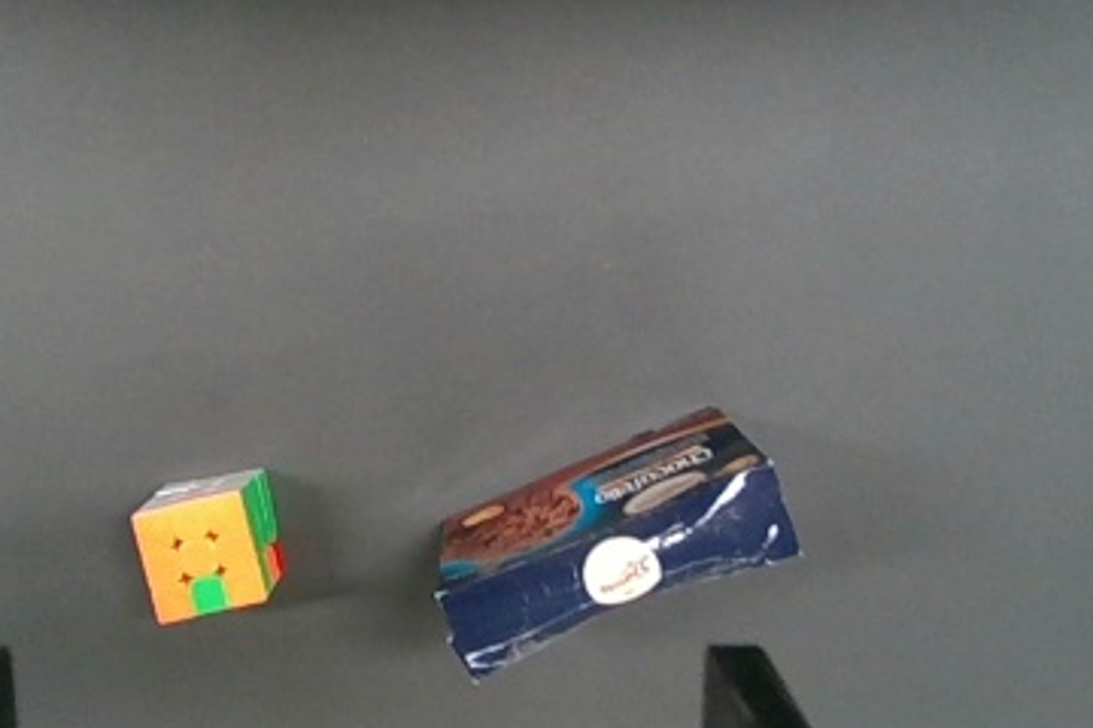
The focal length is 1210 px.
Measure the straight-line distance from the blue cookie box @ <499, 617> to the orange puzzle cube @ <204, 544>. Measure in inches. 5.6 inches
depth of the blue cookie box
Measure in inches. 20.5 inches
